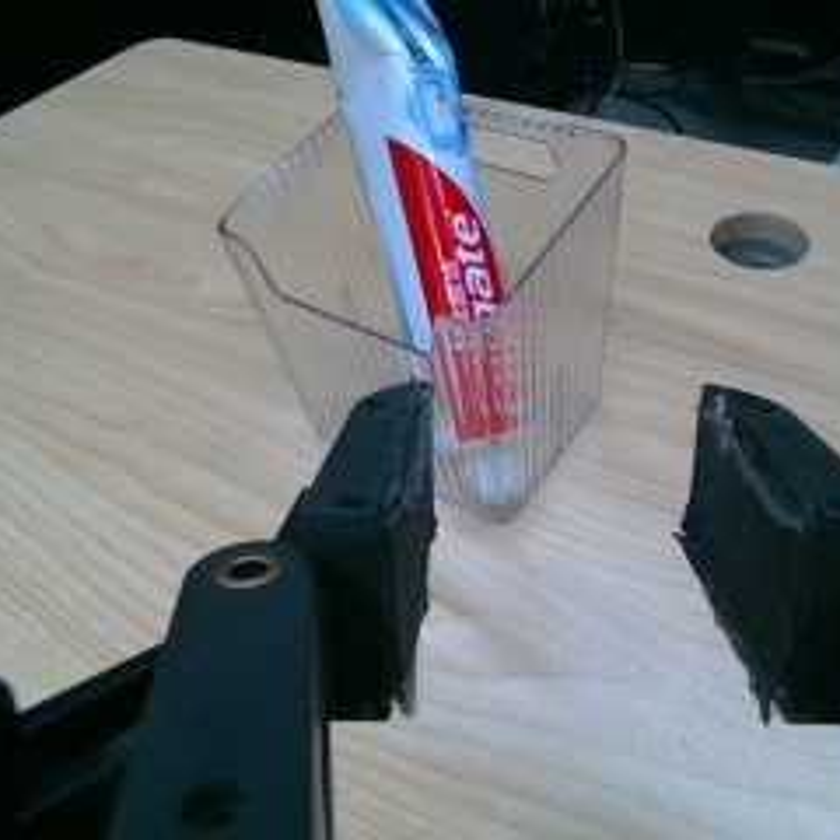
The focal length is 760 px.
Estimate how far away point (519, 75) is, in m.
1.610
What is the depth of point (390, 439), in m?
0.087
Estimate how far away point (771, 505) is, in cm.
8.0
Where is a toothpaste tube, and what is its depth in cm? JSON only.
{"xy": [393, 47], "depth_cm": 24.9}
